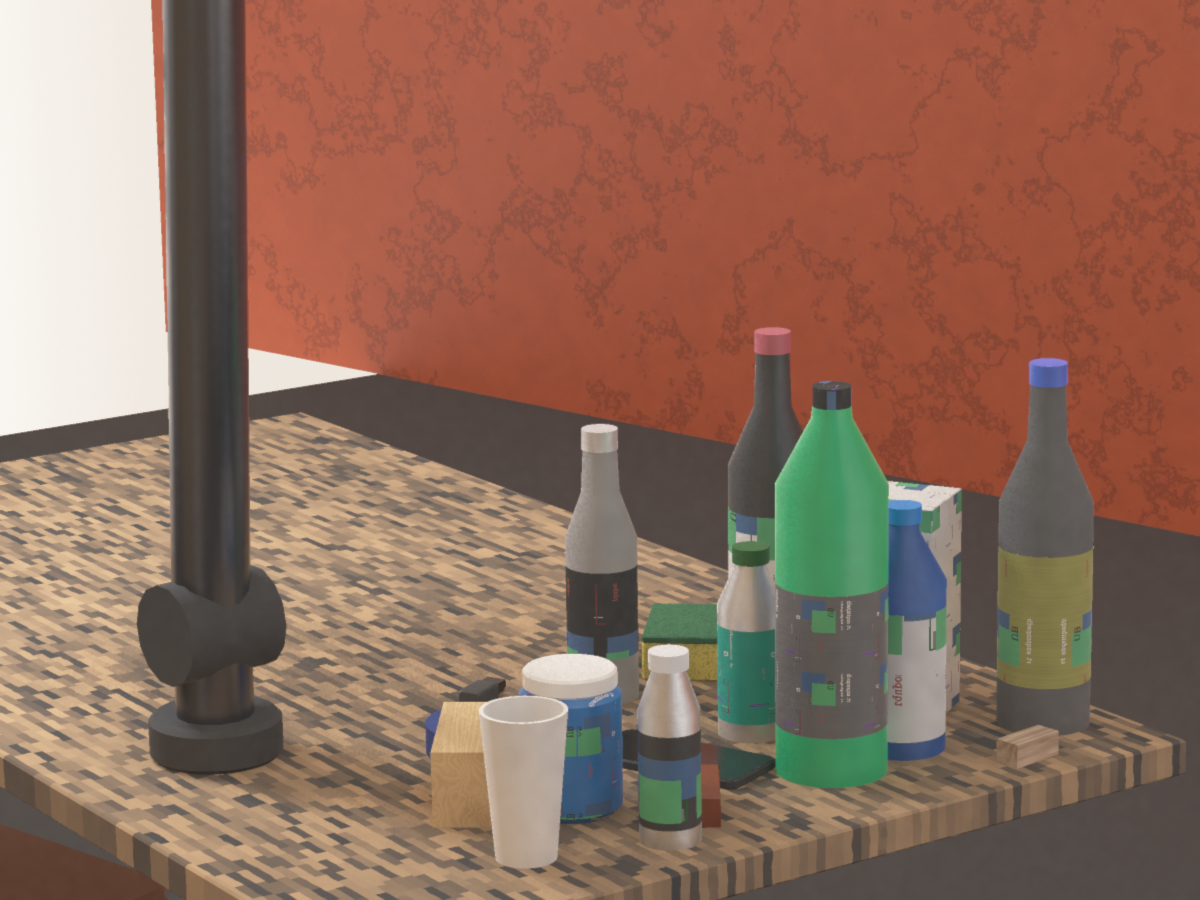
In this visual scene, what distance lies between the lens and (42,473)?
150.95 inches

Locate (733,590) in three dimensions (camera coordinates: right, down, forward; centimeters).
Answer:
(10.7, 11.3, 294.0)

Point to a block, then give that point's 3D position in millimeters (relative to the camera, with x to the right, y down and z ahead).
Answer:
(1027, 746), at (337, 234, 2893)

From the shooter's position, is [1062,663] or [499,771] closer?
[499,771]

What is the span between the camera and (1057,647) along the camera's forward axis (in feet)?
9.665

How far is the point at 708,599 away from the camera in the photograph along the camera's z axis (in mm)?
3353

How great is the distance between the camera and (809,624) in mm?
2823

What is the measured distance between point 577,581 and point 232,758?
1.093 ft

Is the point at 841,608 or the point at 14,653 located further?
the point at 14,653

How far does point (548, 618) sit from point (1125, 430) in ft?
11.649

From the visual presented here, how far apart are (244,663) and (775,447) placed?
0.481m

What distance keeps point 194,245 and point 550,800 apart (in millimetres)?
510

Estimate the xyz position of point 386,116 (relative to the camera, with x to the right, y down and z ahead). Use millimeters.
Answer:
(-455, -711, 7826)

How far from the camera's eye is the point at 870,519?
280.7 cm

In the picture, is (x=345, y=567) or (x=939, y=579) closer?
(x=939, y=579)

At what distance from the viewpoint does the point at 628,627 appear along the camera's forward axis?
120.00 inches

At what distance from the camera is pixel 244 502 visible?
2882mm

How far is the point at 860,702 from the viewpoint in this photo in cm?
283.8
